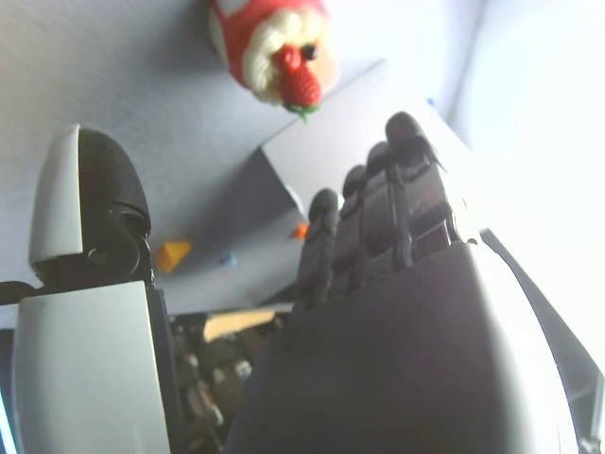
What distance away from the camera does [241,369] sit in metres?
2.239

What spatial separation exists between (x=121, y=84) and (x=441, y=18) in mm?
267

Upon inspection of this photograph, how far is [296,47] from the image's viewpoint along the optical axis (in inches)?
6.40

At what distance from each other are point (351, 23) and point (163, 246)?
29.1 cm

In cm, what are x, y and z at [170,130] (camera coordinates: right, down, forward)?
(-11.0, -8.0, 22.3)

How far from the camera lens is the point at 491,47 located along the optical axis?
0.318 metres

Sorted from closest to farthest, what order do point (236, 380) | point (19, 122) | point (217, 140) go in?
point (19, 122), point (217, 140), point (236, 380)

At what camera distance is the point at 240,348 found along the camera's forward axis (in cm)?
229.5

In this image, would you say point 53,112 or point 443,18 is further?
point 443,18

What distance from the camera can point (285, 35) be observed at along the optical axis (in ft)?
0.503

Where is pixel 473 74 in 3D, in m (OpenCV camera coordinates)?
(0.179, -0.200, 0.370)

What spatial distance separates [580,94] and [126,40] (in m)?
0.343

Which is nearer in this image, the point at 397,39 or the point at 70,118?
the point at 70,118

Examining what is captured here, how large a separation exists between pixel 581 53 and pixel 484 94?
0.134m

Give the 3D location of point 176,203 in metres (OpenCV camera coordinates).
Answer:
(-0.142, -0.036, 0.300)

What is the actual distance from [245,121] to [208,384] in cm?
234.0

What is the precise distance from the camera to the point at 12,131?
166 millimetres

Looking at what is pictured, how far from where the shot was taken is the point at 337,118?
27.7 centimetres

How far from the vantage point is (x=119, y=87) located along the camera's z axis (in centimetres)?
17.8

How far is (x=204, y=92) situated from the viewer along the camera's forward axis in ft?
0.692

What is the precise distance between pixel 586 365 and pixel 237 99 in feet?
2.164

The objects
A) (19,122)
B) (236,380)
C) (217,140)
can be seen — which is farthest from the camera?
(236,380)

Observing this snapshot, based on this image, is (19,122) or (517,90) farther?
(517,90)
